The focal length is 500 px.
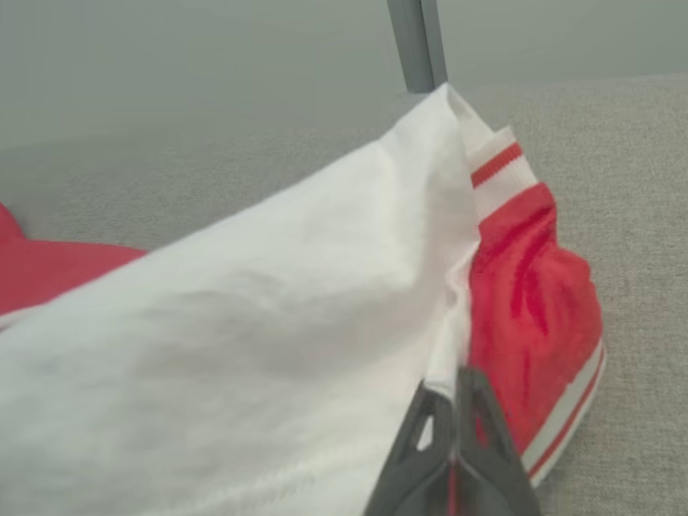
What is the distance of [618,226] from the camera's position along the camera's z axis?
0.194 metres

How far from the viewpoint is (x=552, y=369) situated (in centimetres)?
10.0

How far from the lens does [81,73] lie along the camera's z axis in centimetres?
84.6

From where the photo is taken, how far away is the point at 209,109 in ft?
2.658

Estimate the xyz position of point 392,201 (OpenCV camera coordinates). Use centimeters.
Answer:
(1.1, -1.3, 12.0)

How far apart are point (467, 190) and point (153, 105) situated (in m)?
0.813

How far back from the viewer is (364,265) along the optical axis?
11.3 centimetres

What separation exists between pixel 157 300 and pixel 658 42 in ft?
2.063

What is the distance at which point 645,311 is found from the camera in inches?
6.19

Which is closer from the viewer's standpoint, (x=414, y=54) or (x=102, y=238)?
(x=102, y=238)

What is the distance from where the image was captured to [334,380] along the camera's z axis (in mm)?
113

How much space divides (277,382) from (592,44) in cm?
60.4

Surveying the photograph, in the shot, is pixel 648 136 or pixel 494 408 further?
pixel 648 136

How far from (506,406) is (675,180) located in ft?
0.572

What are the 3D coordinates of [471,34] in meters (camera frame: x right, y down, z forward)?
(0.151, -0.262, 0.607)

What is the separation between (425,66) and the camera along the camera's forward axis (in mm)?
671

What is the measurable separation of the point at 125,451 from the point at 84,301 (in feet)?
0.095

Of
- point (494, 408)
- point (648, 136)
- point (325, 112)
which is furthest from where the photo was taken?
point (325, 112)

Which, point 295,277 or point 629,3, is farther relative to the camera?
point 629,3

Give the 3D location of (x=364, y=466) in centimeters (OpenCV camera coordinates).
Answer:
(0.4, 4.7, 10.8)

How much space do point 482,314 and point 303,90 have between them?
683 millimetres

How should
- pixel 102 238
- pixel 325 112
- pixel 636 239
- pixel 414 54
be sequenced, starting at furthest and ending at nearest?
pixel 414 54
pixel 325 112
pixel 102 238
pixel 636 239

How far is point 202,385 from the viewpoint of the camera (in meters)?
0.102
